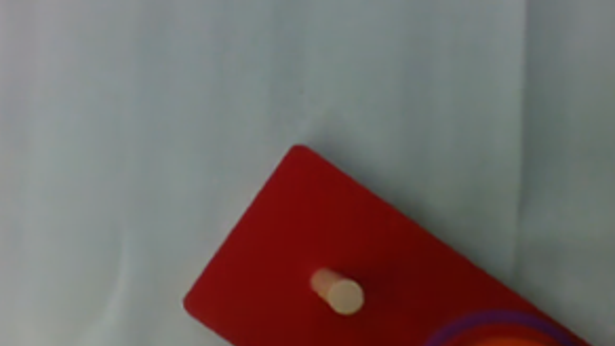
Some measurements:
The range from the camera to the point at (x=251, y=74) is 0.282 m.
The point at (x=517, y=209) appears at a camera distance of 0.285 m.
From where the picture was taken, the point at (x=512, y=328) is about 0.260 m away.
